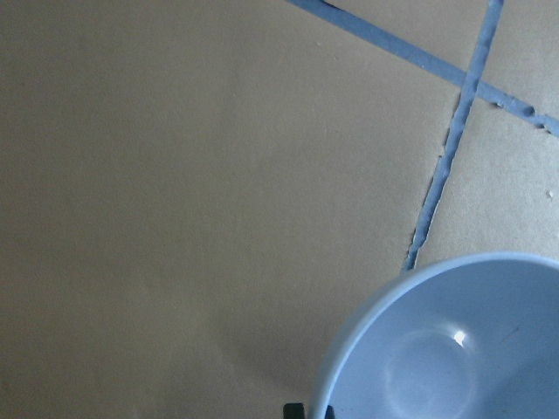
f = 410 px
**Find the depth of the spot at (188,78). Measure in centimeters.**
~20.0 centimeters

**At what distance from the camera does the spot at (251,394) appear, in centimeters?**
~21.5 centimeters

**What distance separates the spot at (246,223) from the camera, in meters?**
~0.210 meters

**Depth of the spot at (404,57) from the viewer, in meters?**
~0.228 meters

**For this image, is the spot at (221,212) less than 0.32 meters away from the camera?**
Yes

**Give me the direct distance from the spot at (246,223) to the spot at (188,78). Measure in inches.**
~3.1 inches

